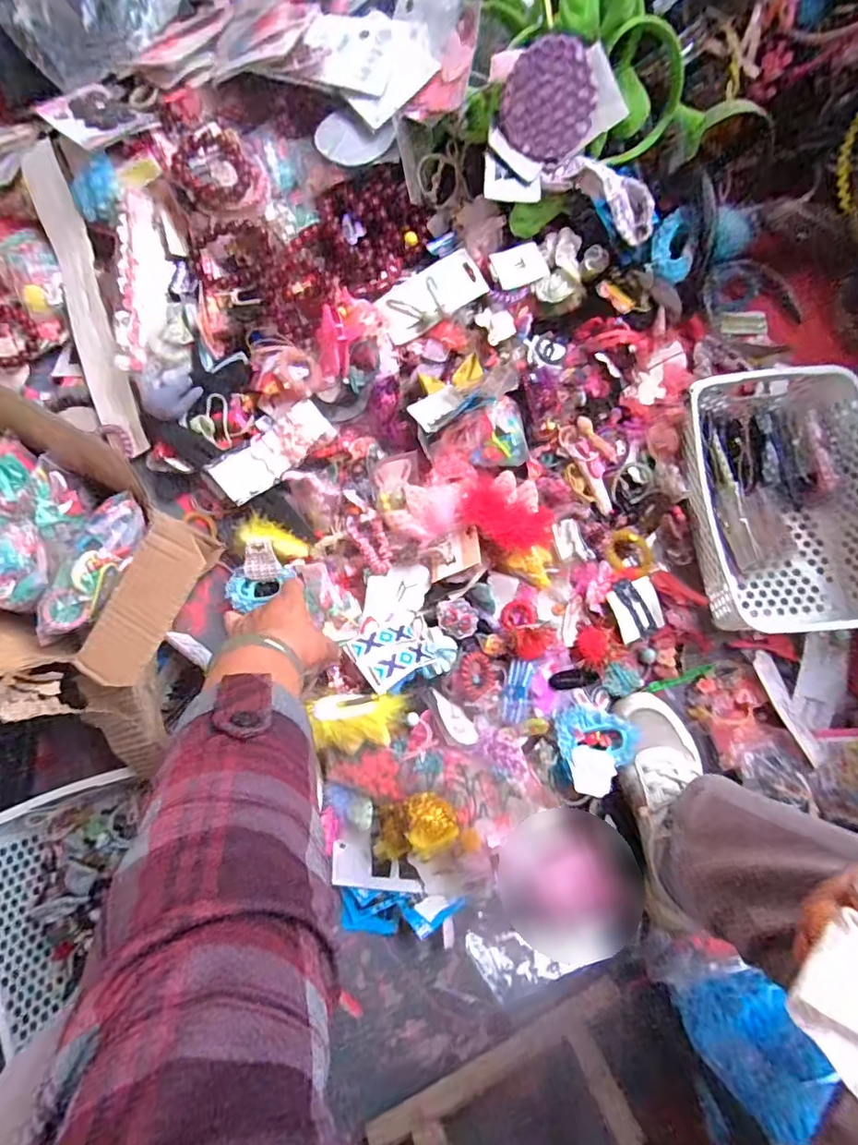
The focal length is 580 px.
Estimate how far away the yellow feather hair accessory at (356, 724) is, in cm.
56.4
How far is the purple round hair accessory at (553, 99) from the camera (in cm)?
60.4
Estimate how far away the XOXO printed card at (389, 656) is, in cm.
58.9
